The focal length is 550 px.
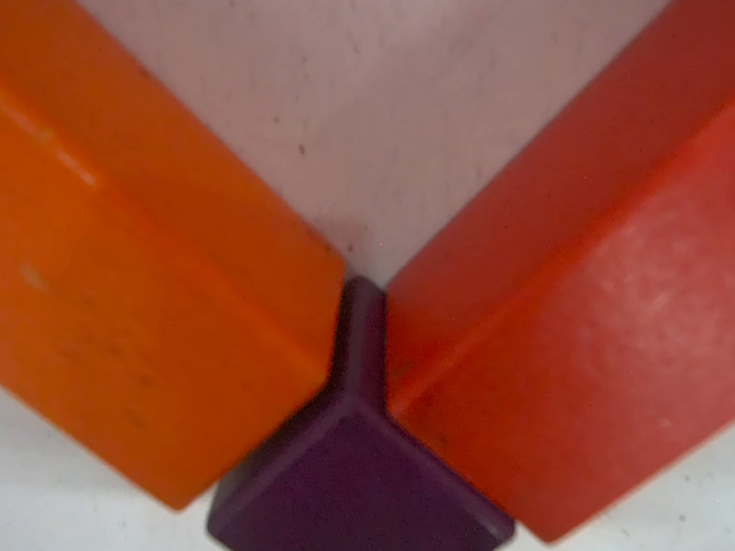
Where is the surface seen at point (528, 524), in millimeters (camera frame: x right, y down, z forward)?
(20, 28, 71)

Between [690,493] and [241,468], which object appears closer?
[241,468]

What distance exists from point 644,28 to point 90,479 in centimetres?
12.1

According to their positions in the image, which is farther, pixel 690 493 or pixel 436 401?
pixel 690 493

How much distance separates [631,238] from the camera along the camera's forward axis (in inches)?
2.14

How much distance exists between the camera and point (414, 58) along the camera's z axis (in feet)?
0.245

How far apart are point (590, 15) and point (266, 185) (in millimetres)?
51

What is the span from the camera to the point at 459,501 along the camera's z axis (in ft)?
0.222

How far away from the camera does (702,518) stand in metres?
0.111

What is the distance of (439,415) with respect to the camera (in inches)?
2.53

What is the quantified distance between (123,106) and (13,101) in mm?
15

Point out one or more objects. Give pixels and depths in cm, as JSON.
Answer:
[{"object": "purple cube", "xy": [357, 520], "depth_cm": 6.9}, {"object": "red brick", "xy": [700, 266], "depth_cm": 5.5}, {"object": "orange brick", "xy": [34, 216], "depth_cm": 5.5}]

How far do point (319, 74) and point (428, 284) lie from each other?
0.032 metres

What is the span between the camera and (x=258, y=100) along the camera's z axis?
0.255 feet

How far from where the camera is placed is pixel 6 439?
0.353 ft

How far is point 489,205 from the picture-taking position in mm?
76

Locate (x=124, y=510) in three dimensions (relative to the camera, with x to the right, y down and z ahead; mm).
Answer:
(-49, 44, 115)
